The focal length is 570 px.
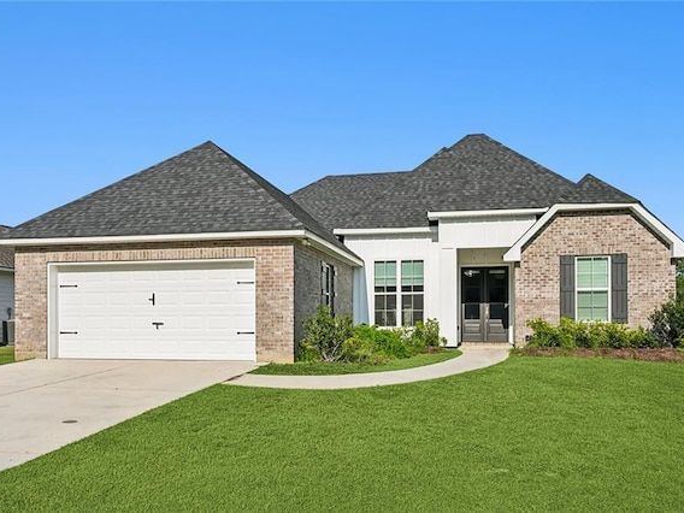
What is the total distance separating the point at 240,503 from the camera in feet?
15.3

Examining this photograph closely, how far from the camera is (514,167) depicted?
2036 cm

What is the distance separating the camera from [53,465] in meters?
5.61

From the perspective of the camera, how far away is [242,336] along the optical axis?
1320cm

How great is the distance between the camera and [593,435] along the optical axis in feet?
22.9

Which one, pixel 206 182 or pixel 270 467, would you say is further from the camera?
pixel 206 182

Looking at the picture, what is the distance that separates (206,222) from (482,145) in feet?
41.9

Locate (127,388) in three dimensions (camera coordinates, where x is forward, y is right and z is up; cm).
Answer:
(980, -373, -229)

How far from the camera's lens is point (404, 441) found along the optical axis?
6.57 meters

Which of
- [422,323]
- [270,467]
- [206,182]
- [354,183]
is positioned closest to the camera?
[270,467]

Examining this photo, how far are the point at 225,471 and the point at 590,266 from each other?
13.3 meters

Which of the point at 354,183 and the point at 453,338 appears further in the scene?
the point at 354,183

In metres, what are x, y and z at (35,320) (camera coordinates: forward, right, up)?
(13.86, -7.54, -1.58)

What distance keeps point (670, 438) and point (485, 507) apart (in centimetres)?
357

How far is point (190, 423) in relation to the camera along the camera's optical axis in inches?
285

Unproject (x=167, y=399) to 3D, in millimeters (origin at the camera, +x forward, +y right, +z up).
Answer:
(8722, -2687, -2203)

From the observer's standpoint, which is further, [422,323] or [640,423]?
[422,323]

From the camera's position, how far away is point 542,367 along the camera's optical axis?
12.0 m

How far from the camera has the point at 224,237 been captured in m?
13.0

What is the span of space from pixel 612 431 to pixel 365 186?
57.3 feet

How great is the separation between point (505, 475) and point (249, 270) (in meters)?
8.83

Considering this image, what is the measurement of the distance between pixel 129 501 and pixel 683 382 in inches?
395

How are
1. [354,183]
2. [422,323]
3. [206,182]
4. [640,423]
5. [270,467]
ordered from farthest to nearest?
1. [354,183]
2. [422,323]
3. [206,182]
4. [640,423]
5. [270,467]
